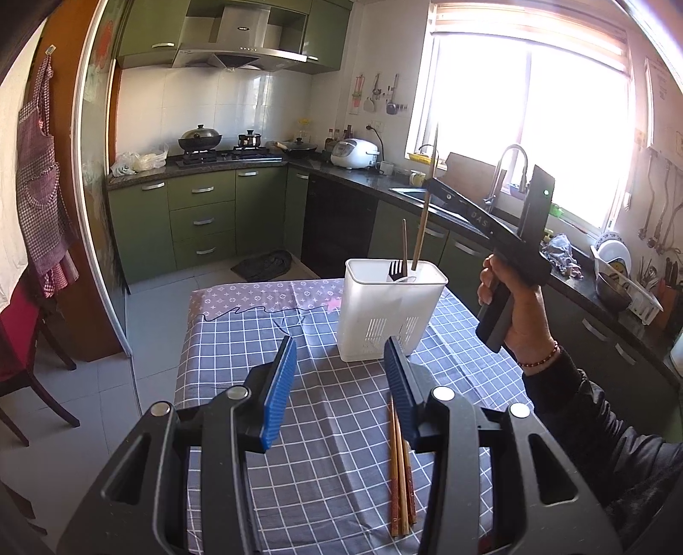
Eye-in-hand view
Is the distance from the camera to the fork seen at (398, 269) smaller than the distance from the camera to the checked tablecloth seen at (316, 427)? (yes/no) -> No.
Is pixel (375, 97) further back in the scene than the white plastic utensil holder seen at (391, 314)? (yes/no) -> Yes.
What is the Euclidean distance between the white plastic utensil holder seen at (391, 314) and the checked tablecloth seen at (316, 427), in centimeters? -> 18.6 centimeters.
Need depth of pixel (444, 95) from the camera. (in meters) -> 1.340 meters.
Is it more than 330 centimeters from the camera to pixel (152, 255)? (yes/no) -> No.
